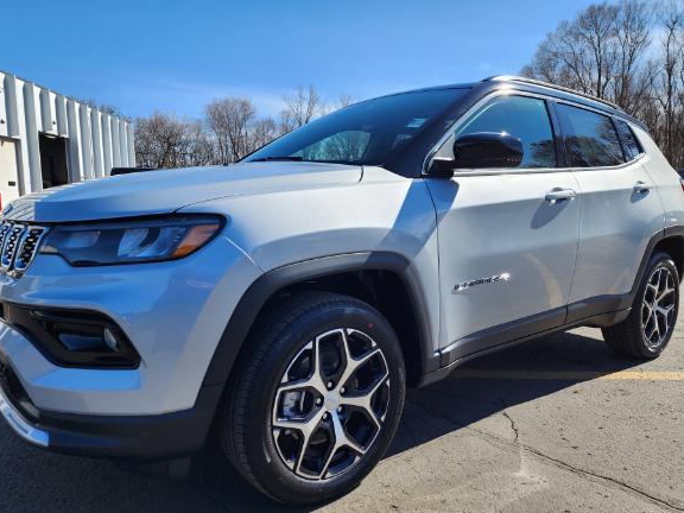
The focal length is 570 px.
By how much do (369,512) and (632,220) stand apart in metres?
2.61

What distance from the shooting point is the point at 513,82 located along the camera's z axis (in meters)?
3.22

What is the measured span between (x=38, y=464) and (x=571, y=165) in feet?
10.7

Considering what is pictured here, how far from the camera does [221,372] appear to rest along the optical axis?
1888mm

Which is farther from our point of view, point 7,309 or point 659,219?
point 659,219

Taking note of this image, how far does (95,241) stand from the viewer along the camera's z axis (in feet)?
6.14

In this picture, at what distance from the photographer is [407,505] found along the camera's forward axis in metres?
2.26

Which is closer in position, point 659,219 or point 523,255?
point 523,255

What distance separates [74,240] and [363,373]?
4.00ft

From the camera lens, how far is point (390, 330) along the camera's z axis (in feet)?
7.72

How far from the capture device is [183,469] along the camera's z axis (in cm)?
190

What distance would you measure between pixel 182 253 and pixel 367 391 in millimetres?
961

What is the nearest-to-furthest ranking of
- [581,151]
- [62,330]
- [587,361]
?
[62,330]
[581,151]
[587,361]

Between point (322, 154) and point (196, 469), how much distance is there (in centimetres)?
169

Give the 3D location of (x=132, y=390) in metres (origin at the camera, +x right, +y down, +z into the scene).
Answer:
(-0.66, 0.42, 1.77)

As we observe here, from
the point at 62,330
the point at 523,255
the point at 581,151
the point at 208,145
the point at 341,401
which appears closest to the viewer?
the point at 62,330

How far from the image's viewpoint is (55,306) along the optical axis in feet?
5.94

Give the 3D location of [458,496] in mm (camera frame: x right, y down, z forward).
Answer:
(480, 989, 2329)

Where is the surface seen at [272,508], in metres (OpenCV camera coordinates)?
(-0.28, 1.00, 2.23)

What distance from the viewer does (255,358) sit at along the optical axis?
196 cm

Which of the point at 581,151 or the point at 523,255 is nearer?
the point at 523,255

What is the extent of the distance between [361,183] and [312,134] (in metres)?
1.23

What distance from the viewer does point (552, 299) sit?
3.15 m
